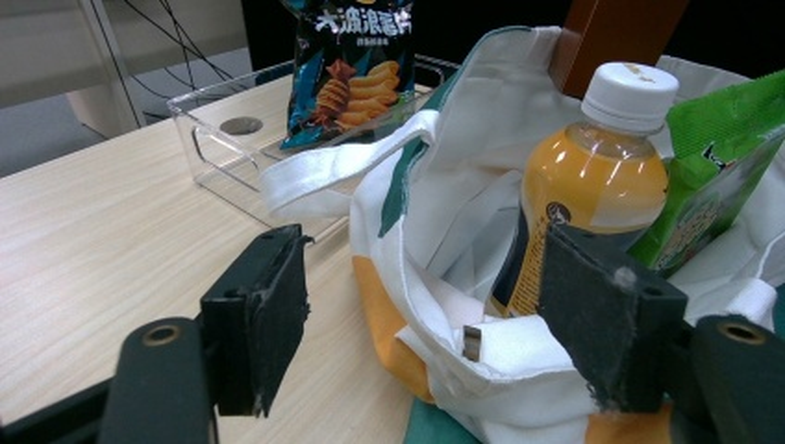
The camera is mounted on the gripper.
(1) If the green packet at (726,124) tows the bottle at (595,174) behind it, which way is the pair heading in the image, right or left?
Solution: right
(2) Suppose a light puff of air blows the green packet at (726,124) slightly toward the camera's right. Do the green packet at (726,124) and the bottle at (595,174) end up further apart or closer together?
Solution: further apart
